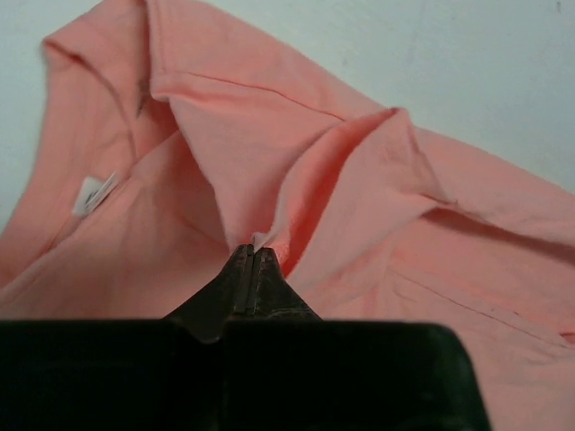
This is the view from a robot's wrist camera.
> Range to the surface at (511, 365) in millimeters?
402 mm
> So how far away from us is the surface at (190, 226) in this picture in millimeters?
256 mm
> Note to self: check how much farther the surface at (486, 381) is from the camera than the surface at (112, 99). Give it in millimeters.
152 mm
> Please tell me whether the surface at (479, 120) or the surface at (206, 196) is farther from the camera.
the surface at (479, 120)
